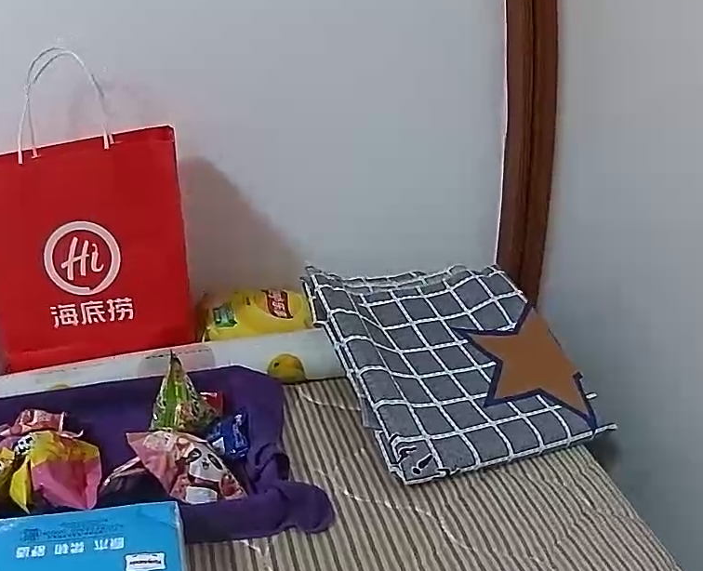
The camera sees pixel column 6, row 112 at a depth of fifty-eight centimetres.
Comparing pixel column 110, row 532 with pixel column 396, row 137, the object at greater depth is pixel column 396, row 137.
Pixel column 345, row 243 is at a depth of seventy-eight centimetres.
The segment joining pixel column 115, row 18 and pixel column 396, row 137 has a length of thirty-eight centimetres.
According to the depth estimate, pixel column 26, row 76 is fifty-seven centimetres from the camera.
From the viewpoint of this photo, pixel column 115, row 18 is fifty-nine centimetres away.
